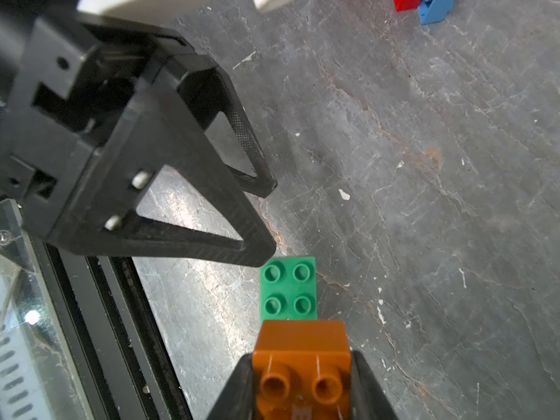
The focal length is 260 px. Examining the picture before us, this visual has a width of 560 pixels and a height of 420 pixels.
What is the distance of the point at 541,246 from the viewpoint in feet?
0.649

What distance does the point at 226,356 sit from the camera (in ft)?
0.711

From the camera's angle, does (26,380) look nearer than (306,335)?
No

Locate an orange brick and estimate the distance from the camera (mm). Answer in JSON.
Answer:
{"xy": [300, 348], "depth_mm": 83}

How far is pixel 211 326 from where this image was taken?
221 mm

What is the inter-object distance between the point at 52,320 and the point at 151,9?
0.246 m

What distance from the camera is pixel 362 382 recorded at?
0.073m

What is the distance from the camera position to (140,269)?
0.765 ft

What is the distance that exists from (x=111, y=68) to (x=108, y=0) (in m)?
0.021

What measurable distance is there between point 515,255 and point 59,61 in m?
0.294

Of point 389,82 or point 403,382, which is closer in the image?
point 403,382

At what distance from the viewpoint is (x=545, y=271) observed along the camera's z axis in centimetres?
19.6

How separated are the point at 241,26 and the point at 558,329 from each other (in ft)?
1.189

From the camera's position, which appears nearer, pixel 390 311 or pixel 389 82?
pixel 390 311

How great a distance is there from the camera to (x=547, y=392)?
0.186 m

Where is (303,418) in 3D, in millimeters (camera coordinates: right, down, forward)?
(8, 62, 81)

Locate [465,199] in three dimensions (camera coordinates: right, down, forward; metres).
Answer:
(0.158, -0.008, 0.209)

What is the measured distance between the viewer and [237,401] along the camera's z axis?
7.0 cm
